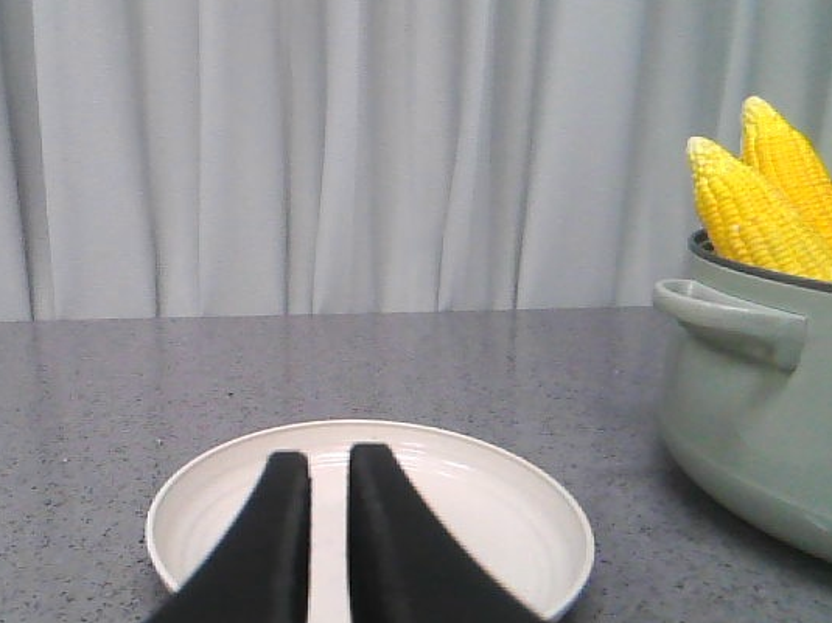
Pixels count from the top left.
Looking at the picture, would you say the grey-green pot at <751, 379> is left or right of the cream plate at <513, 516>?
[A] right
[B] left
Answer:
A
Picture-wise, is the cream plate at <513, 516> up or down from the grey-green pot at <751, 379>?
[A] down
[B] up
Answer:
A
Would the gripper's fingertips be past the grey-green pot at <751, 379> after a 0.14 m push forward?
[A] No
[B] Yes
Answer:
A
